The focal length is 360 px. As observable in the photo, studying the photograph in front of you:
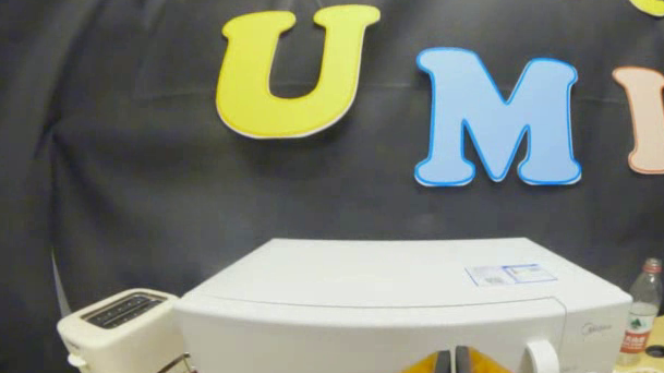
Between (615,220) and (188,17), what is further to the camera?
(188,17)

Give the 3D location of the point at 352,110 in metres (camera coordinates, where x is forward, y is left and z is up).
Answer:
(0.666, -0.035, 0.166)

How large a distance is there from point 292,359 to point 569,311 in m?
0.244

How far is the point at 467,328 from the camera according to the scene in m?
0.242

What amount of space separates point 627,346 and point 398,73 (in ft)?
2.411

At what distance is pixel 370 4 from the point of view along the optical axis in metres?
0.684

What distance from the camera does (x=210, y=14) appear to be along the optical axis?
72.3 cm

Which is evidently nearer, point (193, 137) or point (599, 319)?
point (599, 319)

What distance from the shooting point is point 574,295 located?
245 millimetres

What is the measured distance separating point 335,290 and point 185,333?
0.161 m

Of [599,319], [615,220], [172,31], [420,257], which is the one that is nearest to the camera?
[599,319]

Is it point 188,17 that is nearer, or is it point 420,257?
point 420,257

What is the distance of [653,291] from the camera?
359 millimetres

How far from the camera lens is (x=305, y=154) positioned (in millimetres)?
668

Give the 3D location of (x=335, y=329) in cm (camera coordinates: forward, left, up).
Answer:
(26.0, 0.4, -12.9)

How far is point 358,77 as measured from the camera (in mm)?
671

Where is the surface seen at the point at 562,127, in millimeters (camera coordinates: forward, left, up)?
(602, -471, 149)

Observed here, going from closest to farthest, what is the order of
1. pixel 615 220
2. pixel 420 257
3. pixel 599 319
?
pixel 599 319 < pixel 420 257 < pixel 615 220

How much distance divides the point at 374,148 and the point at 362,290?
38.7 centimetres

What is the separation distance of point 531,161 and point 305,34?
57.3 centimetres

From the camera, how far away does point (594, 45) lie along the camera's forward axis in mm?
602

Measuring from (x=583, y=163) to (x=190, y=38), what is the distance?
3.150 ft

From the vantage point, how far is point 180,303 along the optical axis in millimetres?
296
